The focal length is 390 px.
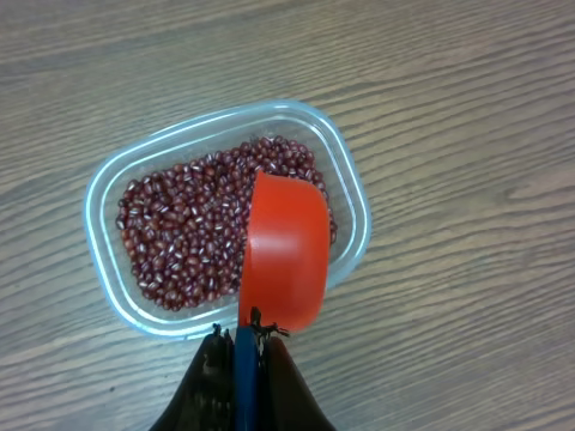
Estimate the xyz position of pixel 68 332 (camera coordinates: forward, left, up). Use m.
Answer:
(0.265, 0.156, -0.084)

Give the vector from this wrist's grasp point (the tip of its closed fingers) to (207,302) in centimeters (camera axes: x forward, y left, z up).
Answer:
(14.9, 4.3, -2.1)

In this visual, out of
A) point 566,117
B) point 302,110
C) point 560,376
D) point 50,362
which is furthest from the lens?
point 566,117

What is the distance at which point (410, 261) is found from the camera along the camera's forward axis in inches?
11.97

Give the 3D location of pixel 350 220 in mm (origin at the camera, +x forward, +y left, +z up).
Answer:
(238, -37, -3)

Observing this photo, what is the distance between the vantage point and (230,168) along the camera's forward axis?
25.7 cm

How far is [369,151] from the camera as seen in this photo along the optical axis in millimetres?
311

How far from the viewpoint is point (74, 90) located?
28.7cm

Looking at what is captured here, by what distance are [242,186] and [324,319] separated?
0.381 feet

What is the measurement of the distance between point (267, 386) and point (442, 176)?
284 mm

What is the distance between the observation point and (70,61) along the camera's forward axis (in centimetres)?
28.9

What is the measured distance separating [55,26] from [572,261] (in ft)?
1.466

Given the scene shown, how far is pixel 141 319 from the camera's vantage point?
0.676ft

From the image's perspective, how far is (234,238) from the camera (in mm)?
250

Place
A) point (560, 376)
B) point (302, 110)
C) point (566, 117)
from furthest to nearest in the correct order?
point (566, 117) → point (560, 376) → point (302, 110)

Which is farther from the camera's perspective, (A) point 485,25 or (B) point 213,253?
(A) point 485,25

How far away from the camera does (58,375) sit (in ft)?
0.856

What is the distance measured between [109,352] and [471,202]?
11.62 inches

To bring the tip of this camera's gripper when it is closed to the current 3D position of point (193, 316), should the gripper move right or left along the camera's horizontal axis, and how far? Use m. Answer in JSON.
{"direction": "left", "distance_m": 0.045}

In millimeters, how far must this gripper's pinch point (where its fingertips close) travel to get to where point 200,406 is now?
36

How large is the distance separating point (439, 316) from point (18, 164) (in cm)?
33.6

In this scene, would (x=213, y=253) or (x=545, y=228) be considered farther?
(x=545, y=228)

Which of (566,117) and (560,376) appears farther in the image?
(566,117)

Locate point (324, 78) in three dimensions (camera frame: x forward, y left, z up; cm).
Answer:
(31.4, -2.9, 11.0)

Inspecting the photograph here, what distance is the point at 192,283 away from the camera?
0.787 feet

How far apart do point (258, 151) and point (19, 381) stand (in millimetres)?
232

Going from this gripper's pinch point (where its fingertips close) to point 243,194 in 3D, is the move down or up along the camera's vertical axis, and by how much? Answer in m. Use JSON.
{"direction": "up", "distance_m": 0.048}
